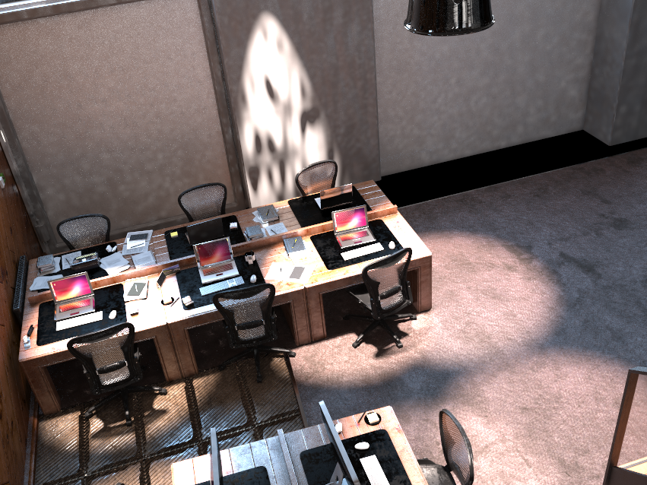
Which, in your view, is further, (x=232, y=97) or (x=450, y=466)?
(x=232, y=97)

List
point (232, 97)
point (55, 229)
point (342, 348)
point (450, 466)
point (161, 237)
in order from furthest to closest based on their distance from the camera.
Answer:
1. point (55, 229)
2. point (232, 97)
3. point (161, 237)
4. point (342, 348)
5. point (450, 466)

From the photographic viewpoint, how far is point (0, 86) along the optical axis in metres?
7.71

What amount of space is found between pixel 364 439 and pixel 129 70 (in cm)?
533

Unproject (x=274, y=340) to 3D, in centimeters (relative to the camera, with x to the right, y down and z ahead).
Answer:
(-48, 95, 654)

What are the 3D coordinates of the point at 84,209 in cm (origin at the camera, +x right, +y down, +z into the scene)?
(-314, -43, 880)

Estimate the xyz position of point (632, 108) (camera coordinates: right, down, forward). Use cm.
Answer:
(447, -194, 982)

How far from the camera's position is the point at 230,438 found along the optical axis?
613 cm

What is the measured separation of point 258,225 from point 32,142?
3073 millimetres

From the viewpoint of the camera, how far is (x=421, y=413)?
6.15 m

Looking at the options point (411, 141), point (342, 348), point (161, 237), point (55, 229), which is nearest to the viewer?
point (342, 348)

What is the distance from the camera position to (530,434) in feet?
19.3

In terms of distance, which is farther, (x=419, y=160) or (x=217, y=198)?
(x=419, y=160)

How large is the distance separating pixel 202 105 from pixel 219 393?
380 cm

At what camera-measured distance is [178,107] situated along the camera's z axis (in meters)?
8.47

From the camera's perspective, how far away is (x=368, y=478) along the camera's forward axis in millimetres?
4769

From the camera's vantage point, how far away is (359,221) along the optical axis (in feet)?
24.1

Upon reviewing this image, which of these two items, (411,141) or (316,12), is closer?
(316,12)

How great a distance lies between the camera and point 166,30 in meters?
7.94

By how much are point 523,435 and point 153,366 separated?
3.69m

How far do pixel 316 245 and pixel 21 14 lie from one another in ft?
13.5

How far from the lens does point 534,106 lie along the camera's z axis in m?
10.1

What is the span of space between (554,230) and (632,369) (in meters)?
3.91
